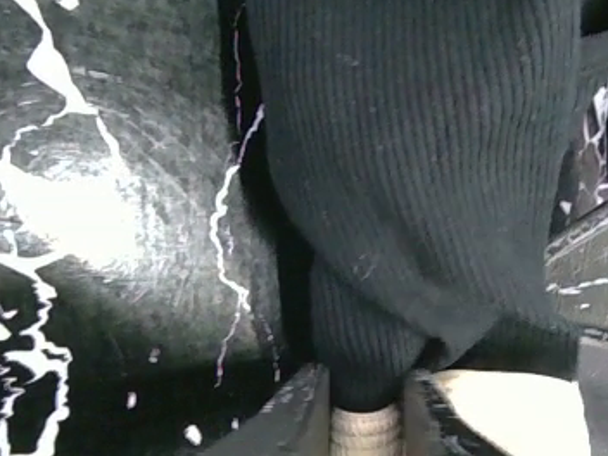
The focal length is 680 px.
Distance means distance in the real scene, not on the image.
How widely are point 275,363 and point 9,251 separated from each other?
2.23 inches

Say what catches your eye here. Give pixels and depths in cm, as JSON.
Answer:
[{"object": "black underwear", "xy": [422, 104], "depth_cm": 11.6}]

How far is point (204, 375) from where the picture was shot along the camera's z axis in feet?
0.453

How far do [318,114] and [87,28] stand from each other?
0.043m

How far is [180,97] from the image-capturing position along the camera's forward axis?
0.134 m

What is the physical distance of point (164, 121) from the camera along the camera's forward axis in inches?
5.23

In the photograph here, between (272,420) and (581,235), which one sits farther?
(581,235)

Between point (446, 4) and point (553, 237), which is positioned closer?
point (446, 4)

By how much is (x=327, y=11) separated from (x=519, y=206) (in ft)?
0.160

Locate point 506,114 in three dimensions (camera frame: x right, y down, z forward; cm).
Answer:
(3.5, -1.9, 11.4)

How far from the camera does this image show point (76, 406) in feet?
0.414

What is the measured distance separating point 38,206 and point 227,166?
36 millimetres

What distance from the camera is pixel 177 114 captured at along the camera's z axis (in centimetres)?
13.4

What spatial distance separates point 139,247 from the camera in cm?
13.1

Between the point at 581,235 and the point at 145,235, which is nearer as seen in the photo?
the point at 145,235

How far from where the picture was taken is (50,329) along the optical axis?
0.406 feet

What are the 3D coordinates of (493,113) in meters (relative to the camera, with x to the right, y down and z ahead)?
(0.032, -0.019, 0.114)

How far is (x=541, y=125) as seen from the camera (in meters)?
0.117
